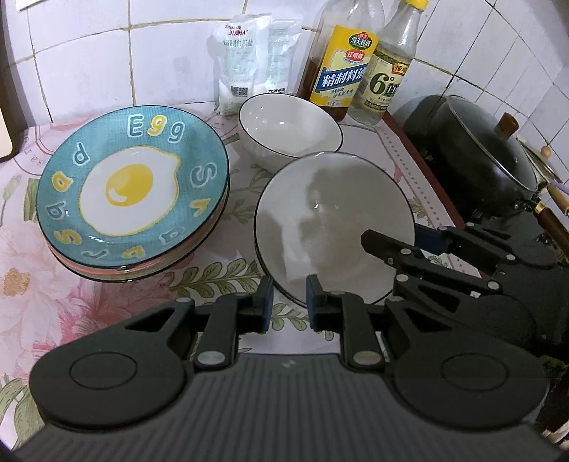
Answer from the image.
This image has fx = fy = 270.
the surface at (469, 76) distance from viewpoint = 418 millimeters
measured distance the surface at (217, 277) to the surface at (228, 219) = 60 millimeters
range to the surface at (65, 158) = 200 millimeters
